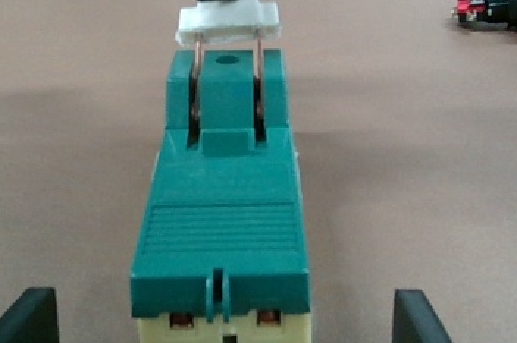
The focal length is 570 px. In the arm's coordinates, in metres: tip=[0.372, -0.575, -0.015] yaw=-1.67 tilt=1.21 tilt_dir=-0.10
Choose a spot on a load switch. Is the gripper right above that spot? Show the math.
Load switch: at (223, 216)
Going straight down, the gripper lands at: (225, 322)
Gap right in the picture ≈ 0.001 m
Gap up in the picture ≈ 0.002 m
Picture right, in the arm's axes = (cos(yaw), sin(yaw)) = (cos(-1.67), sin(-1.67)) = (-0.099, -0.995)
Picture up, in the arm's axes = (-sin(yaw), cos(yaw)) = (0.995, -0.099)
Move = gap right × picture right + gap up × picture up = 0.001 × (-0.099, -0.995) + 0.002 × (0.995, -0.099) = (0.002, -0.001) m
Goal = tip + move = (0.372, -0.575) + (0.002, -0.001) = (0.374, -0.576) m
Distance to move = √(0.002² + (-0.001)²) = 0.002 m
Lined up (within 0.02 m)? 0.002 < 0.02, so yes
